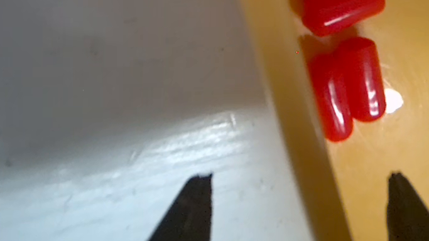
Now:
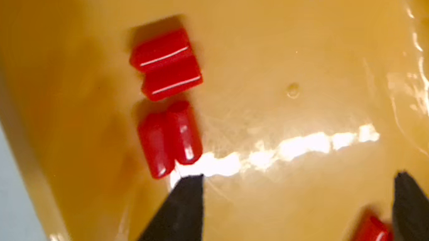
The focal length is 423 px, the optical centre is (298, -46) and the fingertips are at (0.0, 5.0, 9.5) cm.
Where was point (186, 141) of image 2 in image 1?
[370, 94]
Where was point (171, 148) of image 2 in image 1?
[351, 103]
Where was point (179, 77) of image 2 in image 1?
[352, 4]
